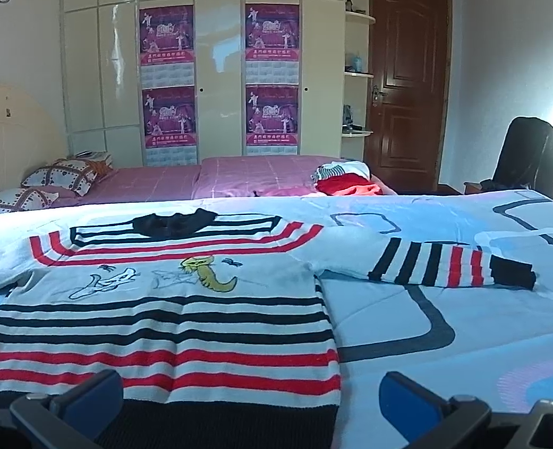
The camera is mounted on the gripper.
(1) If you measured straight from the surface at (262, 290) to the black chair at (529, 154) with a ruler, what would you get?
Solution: 2797mm.
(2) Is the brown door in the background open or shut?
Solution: The brown door appears to be shut.
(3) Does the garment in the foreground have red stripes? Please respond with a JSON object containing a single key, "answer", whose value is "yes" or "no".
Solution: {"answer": "yes"}
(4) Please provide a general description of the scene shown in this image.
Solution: The image shows an indoor room in which a striped long-sleeved garment is spread out on a light blue patterned surface, with the dark jaws of a gripper visible at the lower edge. Behind it are a pink-covered area with pillows and cream-coloured panels bearing purple posters. A brown door, narrow shelves and a black chair are visible towards the right.
